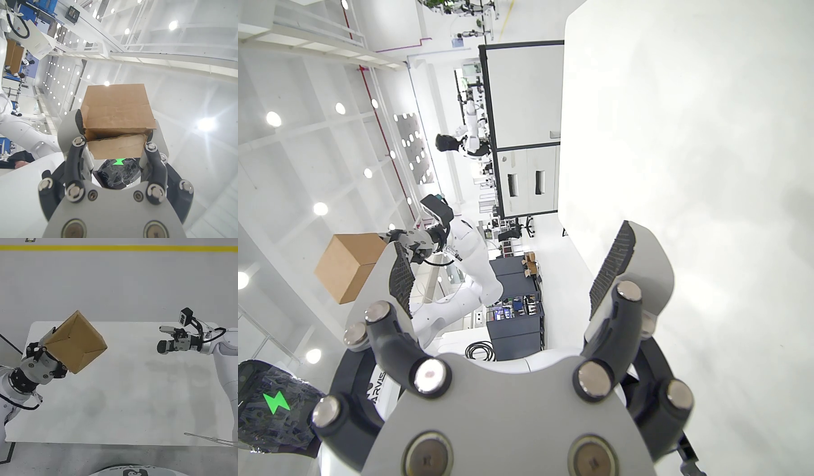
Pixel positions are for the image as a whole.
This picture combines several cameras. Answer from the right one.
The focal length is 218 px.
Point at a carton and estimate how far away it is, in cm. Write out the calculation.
Pixel: (351, 266)
Edges: (329, 293), (363, 233)
Apparent size = √((363 - 329)² + (293 - 233)²) = 69 px
True size ≈ 11.0 cm
Depth = focal length × true size / apparent size = 218 × 11.0 / 69 = 34.8 cm
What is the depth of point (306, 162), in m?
3.313
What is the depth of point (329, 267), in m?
0.338
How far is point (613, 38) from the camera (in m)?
0.348
